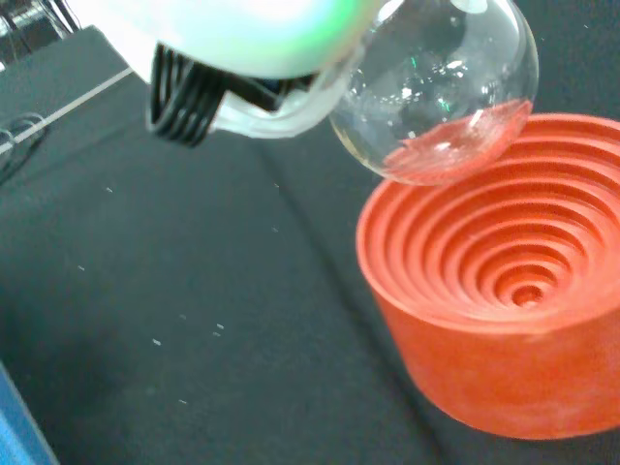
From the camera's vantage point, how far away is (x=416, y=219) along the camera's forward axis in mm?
200

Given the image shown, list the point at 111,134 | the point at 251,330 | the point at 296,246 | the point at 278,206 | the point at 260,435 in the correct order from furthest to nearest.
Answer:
the point at 111,134 → the point at 278,206 → the point at 296,246 → the point at 251,330 → the point at 260,435

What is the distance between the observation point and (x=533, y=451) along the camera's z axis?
174 millimetres

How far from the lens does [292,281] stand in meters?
0.264

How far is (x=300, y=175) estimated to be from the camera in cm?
32.2

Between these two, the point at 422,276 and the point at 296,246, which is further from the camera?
the point at 296,246

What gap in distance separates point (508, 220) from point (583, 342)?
0.059m

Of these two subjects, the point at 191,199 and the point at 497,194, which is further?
the point at 191,199

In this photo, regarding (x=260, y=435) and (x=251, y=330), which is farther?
(x=251, y=330)

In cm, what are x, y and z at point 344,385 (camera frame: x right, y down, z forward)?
(1.1, 5.5, 21.4)

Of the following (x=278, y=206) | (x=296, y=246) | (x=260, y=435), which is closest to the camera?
(x=260, y=435)

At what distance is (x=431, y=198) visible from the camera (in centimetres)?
20.2

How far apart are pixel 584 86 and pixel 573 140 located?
0.383 ft

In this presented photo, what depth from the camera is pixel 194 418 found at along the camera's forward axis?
0.228 metres

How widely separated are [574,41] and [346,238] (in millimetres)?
175

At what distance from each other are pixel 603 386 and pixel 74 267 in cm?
27.3

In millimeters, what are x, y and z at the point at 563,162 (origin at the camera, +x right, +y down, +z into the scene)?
(82, -23, 195)

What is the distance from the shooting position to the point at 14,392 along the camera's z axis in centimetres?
22.6

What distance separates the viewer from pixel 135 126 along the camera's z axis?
0.445m

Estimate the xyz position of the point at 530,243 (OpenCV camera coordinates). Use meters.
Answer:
(0.072, 0.003, 0.196)

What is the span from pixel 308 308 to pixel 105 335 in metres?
0.103

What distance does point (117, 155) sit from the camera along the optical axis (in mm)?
420
